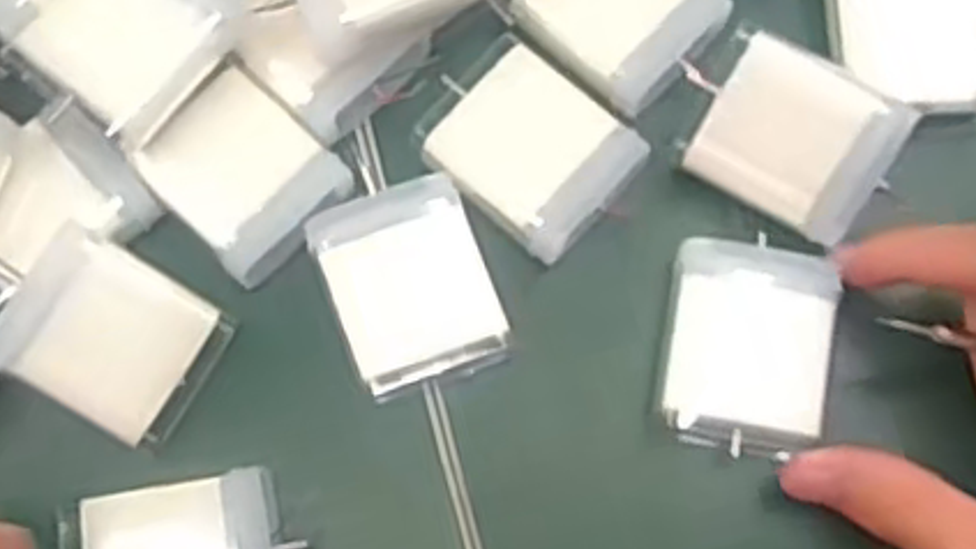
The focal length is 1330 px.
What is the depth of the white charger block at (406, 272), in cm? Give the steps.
Endpoints: (373, 193), (442, 375)
Real span ≈ 5.2 cm
Span in pixels = √((442 - 373)² + (375 - 193)²) = 195 px
Distance = focal length · real span / span in pixels = 1330 · 5.2 / 195 = 35.5 cm
